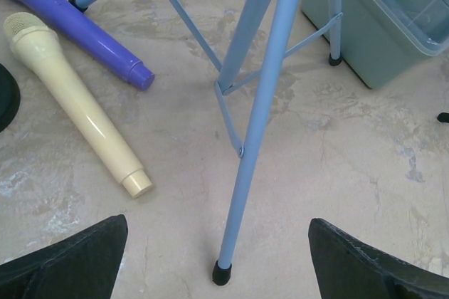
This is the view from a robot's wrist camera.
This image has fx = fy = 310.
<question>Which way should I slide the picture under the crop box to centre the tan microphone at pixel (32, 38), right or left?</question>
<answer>right</answer>
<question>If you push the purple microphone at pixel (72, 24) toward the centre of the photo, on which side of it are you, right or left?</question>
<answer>left</answer>
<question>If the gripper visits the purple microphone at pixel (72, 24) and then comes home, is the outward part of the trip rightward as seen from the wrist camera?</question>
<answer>no</answer>
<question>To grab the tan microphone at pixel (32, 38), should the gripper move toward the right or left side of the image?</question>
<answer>left</answer>
